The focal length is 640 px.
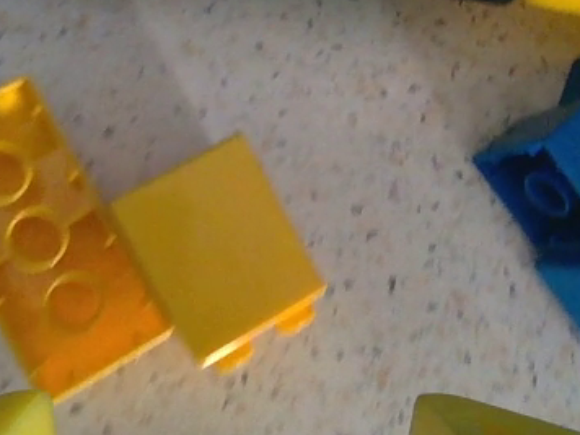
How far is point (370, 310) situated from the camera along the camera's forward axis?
171mm

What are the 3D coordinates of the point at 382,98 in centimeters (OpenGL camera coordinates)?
(2.5, 3.2, -17.4)

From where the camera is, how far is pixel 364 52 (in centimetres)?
17.4

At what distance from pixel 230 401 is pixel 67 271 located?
0.06 meters

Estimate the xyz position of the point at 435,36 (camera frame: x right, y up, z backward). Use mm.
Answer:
(40, 50, -179)

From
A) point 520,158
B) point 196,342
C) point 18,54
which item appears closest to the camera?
point 196,342

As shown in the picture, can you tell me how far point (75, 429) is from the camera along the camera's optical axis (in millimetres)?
150

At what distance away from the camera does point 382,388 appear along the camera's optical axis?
0.17 meters

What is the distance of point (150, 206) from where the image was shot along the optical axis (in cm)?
12.7

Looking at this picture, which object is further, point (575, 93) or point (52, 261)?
point (575, 93)

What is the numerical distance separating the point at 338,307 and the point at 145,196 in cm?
6.5

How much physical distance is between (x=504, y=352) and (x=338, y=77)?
8.7 centimetres

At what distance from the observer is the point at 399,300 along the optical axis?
17.3cm

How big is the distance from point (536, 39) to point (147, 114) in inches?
4.46

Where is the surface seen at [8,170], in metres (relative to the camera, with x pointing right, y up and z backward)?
(-0.060, 0.010, -0.130)

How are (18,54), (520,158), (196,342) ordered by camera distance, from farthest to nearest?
(520,158) → (18,54) → (196,342)

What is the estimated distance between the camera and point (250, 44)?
0.543ft

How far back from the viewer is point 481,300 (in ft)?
0.59

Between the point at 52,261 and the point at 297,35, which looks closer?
the point at 52,261

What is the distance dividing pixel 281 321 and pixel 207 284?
0.064 feet

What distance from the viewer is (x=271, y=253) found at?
0.434ft
